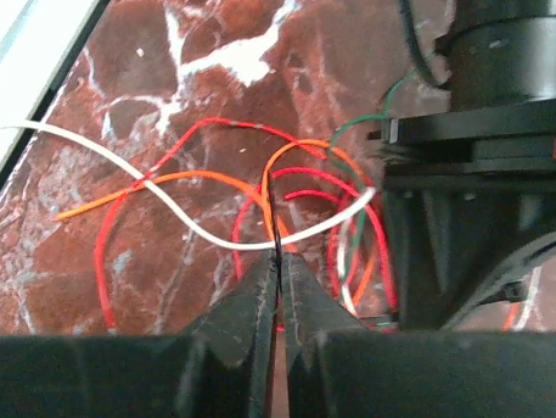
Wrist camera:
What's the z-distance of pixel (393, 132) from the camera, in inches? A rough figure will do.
8in

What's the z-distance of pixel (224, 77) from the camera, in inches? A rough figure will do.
8in

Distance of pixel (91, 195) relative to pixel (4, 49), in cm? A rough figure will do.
6cm

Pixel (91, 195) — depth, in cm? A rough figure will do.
17cm

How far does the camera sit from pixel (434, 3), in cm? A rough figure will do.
32cm

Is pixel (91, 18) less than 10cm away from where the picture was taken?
no

